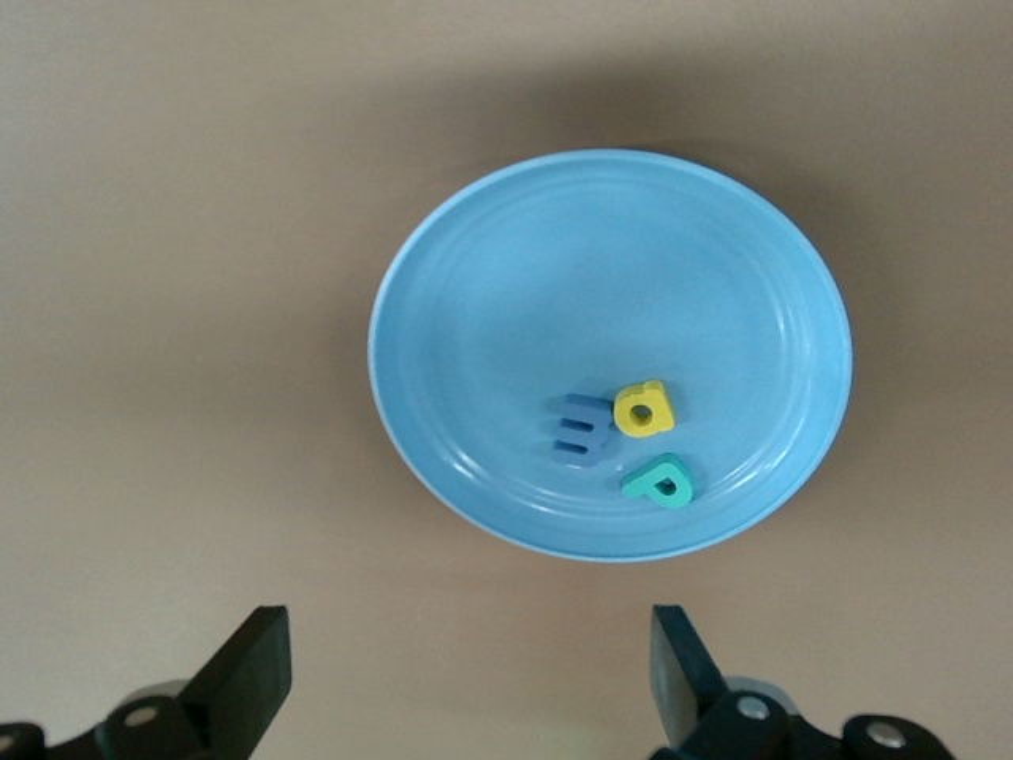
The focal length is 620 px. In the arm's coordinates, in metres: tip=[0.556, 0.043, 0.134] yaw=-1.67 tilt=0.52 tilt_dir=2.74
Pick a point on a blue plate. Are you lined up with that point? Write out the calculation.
Blue plate: pixel (592, 273)
Going straight down, the gripper lands at: (537, 359)
Offset right in the image ≈ 0.022 m
Offset up in the image ≈ 0.041 m
Image right, in the arm's axes = (cos(yaw), sin(yaw)) = (cos(-1.67), sin(-1.67)) = (-0.099, -0.995)
Image up, in the arm's axes = (-sin(yaw), cos(yaw)) = (0.995, -0.099)
Move = offset right * image right + offset up * image up = 0.022 * (-0.099, -0.995) + 0.041 * (0.995, -0.099) = (0.039, -0.026) m
Goal = tip + move = (0.556, 0.043) + (0.039, -0.026) = (0.595, 0.017) m
Length of the move = sqrt(0.039^2 + (-0.026)^2) = 0.047 m
Lined up (within 0.02 m)? 0.047 >= 0.02, so no
